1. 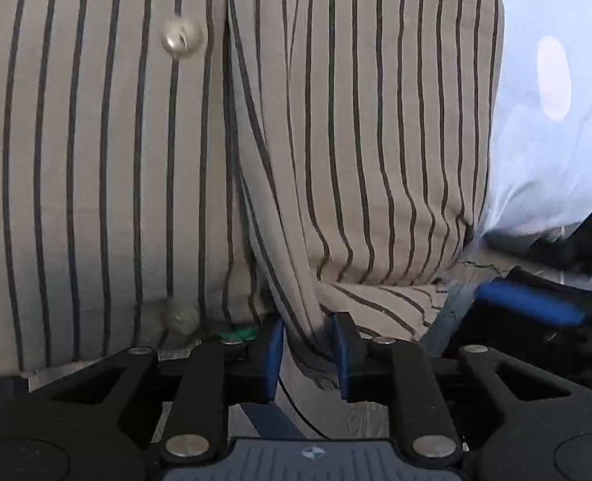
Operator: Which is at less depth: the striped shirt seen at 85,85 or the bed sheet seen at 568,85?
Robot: The striped shirt
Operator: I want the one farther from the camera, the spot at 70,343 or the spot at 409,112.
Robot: The spot at 409,112
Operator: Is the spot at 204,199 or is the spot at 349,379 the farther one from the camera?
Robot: The spot at 204,199
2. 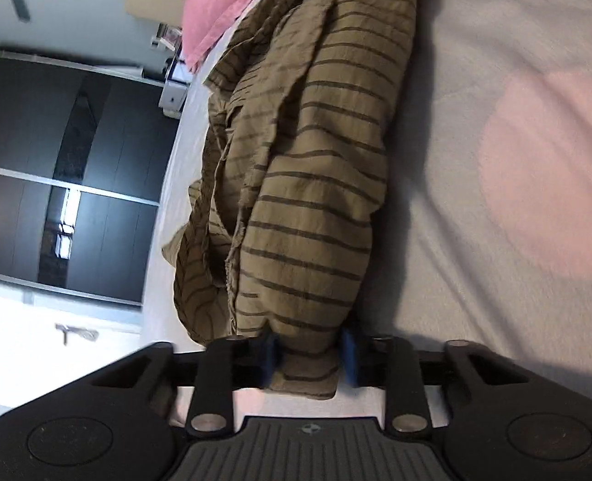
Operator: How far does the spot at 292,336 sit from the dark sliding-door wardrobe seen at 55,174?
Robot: 2.432 meters
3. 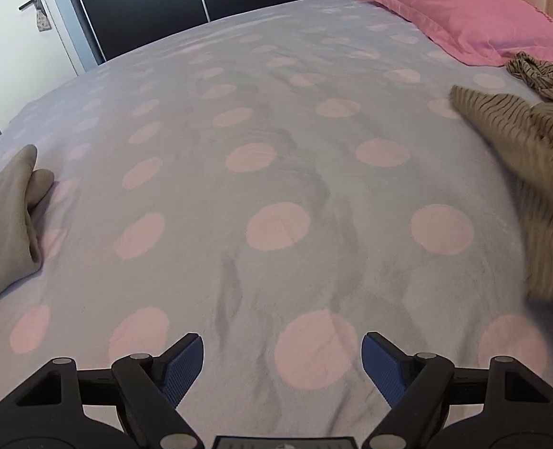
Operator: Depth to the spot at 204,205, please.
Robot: 0.445 meters
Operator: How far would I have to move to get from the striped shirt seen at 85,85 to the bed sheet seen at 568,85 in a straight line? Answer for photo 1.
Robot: 0.319 meters
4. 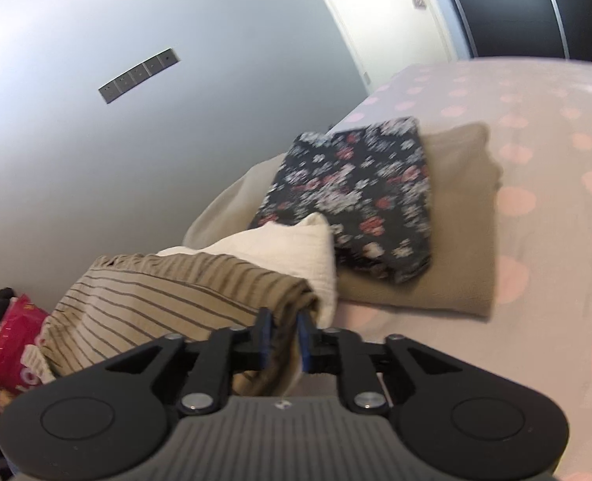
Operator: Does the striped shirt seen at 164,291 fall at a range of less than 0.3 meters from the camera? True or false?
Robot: True
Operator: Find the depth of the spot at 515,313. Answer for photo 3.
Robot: 0.260 meters
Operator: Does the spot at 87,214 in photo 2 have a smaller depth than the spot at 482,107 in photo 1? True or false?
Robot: False
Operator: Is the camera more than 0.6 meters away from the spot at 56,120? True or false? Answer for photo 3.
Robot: True
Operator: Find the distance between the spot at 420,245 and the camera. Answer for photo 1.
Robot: 0.167 meters
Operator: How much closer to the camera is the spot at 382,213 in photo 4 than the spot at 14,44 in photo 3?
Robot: 1.353 meters
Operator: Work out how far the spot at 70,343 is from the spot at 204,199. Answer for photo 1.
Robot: 0.065 meters
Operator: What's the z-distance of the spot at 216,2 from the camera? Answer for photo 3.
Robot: 2.120 meters
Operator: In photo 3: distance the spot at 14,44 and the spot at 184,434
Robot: 2.698 meters
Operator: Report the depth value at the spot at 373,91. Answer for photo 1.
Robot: 0.147 meters
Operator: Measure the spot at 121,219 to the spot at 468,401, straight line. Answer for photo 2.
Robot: 2.374 meters
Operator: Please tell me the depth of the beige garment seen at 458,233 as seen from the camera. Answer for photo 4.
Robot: 0.274 meters
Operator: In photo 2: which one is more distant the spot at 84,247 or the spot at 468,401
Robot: The spot at 84,247
